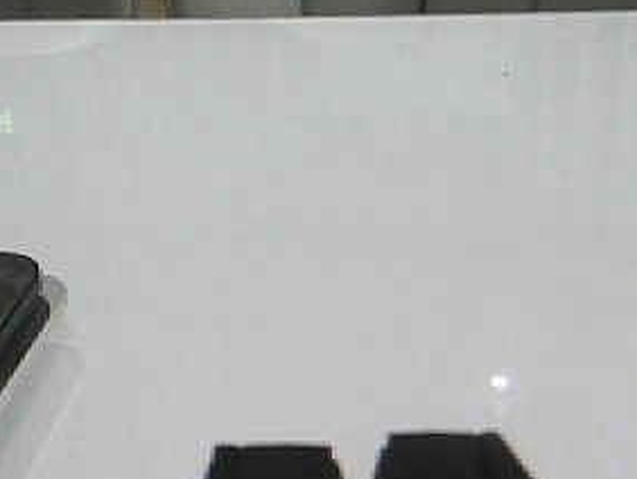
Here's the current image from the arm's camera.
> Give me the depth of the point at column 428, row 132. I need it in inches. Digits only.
26
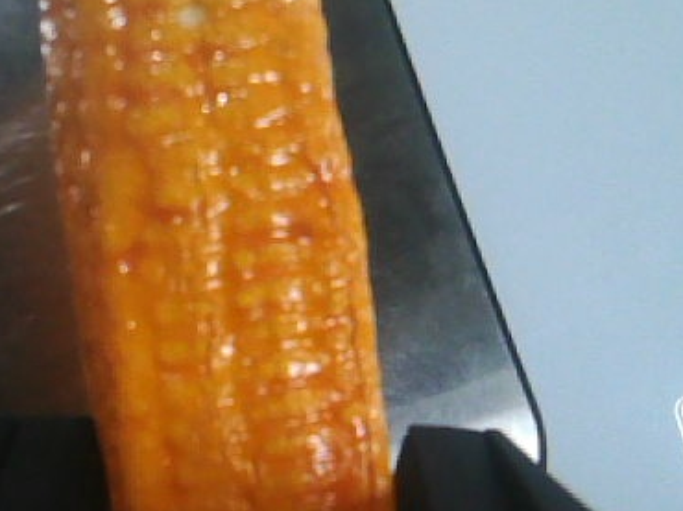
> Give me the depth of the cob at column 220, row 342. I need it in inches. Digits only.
4
